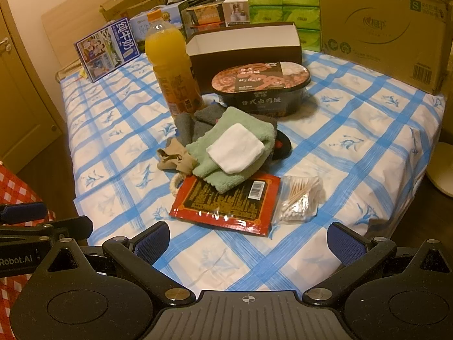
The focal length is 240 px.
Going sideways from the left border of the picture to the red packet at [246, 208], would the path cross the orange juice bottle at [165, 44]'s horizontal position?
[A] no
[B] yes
[B]
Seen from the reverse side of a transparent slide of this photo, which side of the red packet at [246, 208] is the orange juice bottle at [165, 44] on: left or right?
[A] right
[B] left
[A]
